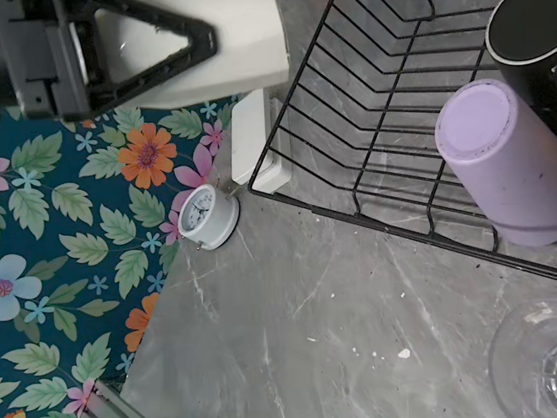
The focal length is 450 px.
Between the spot at pixel x=370, y=404 and the spot at pixel x=137, y=341, the nearer to the camera turns out to be the spot at pixel x=370, y=404.
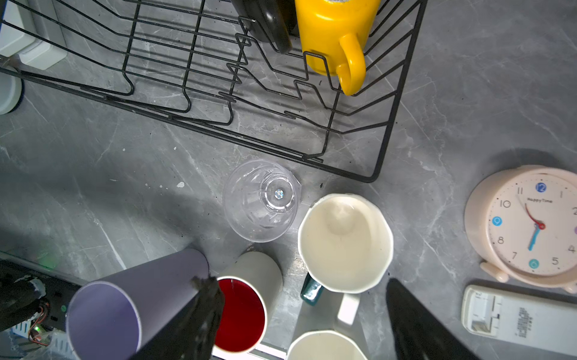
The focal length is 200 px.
Between the spot at pixel x=314, y=332 and the spot at pixel x=454, y=84, the nearer to the camera turns out to be the spot at pixel x=314, y=332.
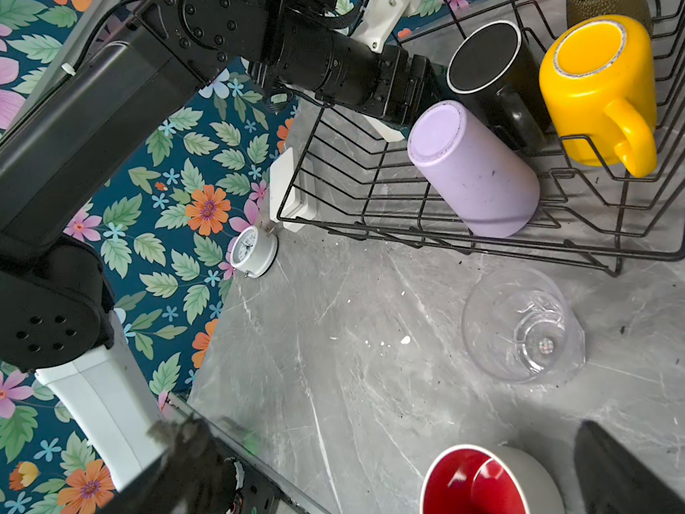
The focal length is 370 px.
Between the spot at pixel x=192, y=454 and the spot at pixel x=617, y=131, the nearer to the camera turns out to be the spot at pixel x=192, y=454.
